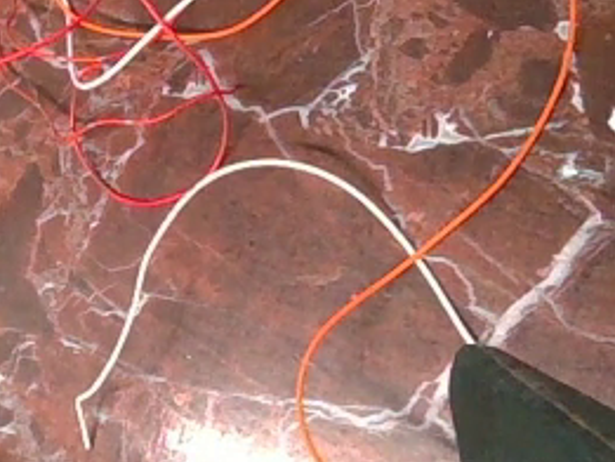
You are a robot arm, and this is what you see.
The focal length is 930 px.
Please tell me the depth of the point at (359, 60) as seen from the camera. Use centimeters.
30.5 centimeters

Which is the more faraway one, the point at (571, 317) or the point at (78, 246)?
The point at (78, 246)

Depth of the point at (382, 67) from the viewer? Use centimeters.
30.2 centimeters

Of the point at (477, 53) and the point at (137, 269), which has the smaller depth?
The point at (477, 53)

